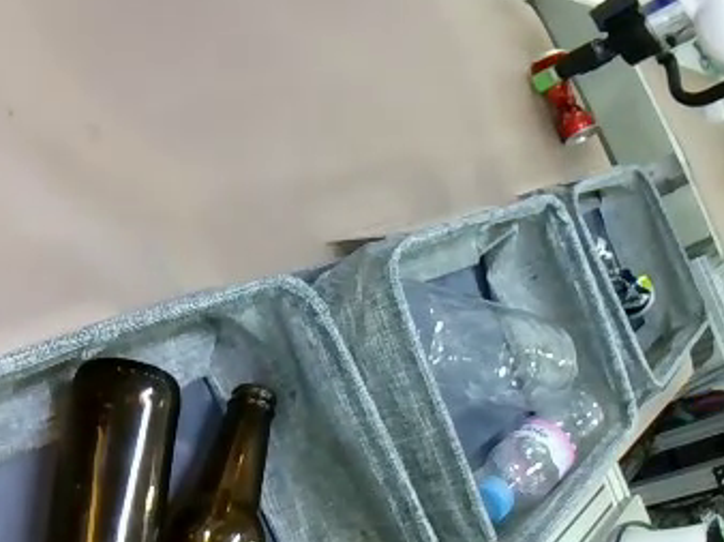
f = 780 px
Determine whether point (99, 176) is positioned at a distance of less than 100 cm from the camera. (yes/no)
Yes.

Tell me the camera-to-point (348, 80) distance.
68.8 cm.

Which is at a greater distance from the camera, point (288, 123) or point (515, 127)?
Point (515, 127).

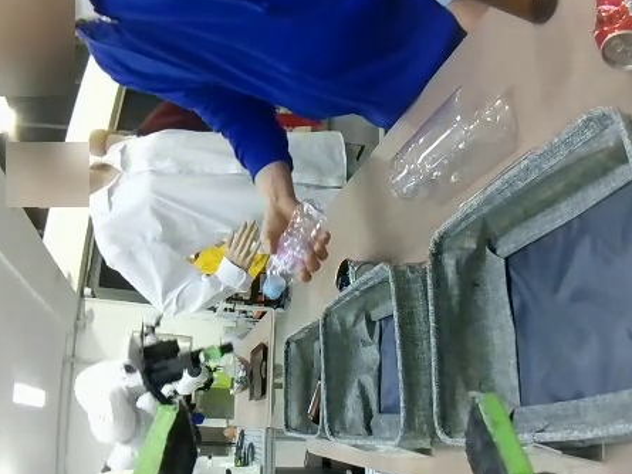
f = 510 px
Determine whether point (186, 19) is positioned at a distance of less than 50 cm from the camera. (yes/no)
No.

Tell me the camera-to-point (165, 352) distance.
95.7 cm.

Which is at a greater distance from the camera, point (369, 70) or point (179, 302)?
Point (179, 302).

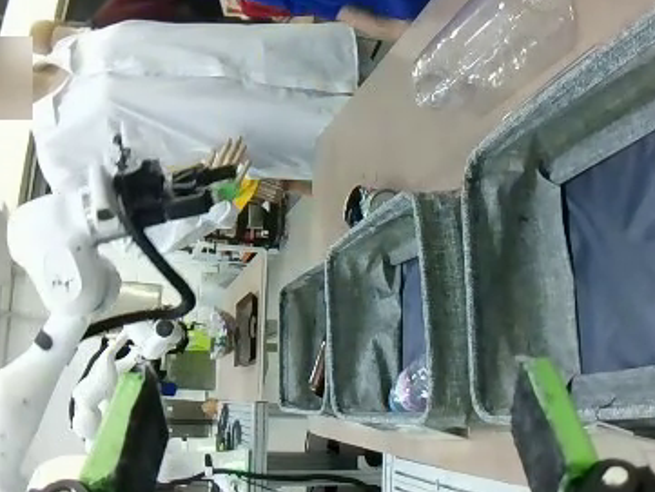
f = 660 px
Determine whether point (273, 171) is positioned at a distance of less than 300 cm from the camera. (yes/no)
Yes.

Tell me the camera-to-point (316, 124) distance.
133.9 cm.

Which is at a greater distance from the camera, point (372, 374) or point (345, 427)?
Point (345, 427).

